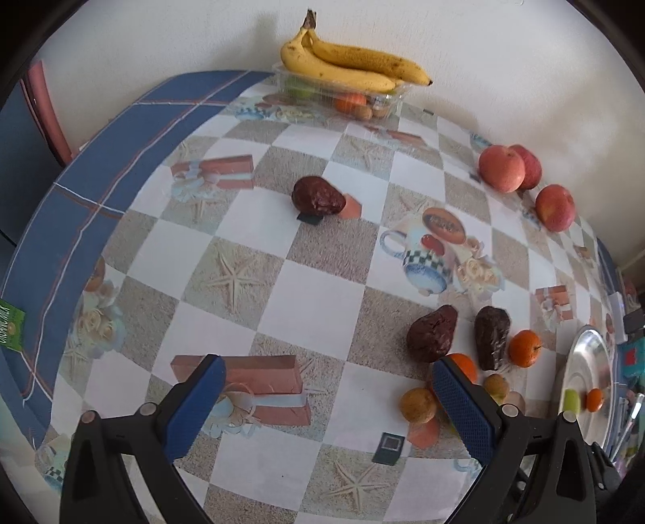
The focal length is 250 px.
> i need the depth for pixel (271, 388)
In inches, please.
~6.0 in
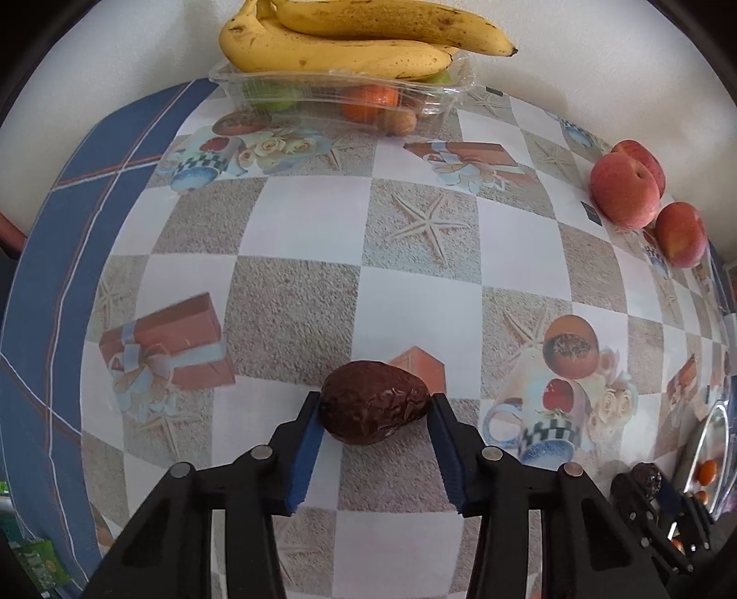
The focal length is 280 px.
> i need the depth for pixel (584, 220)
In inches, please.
~6.6 in
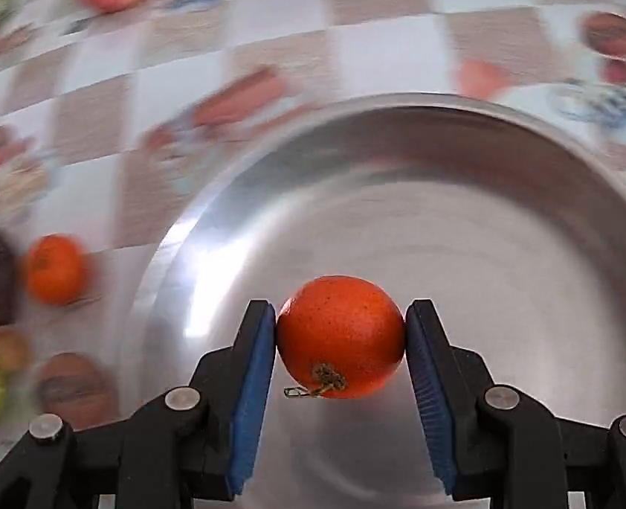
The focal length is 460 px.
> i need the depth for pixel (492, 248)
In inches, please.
~7.6 in
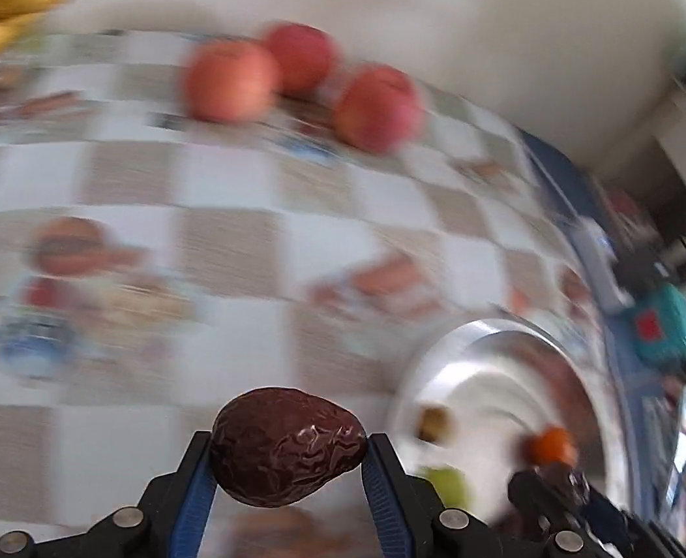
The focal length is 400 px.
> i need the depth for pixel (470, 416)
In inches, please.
~10.0 in
